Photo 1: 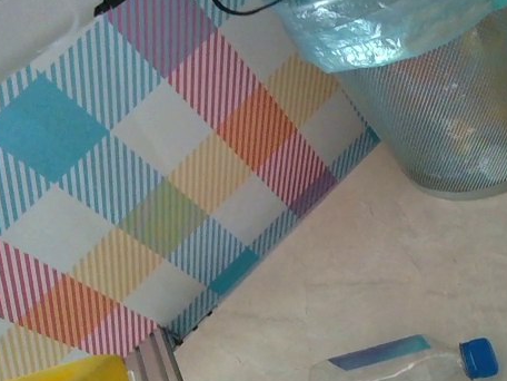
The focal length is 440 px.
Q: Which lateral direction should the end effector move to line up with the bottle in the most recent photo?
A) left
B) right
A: B) right
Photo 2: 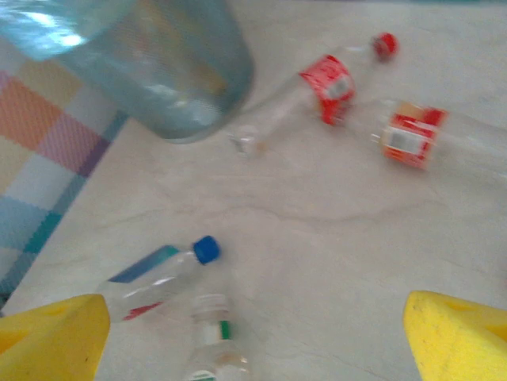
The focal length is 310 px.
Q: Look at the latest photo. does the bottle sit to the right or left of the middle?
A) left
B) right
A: A) left
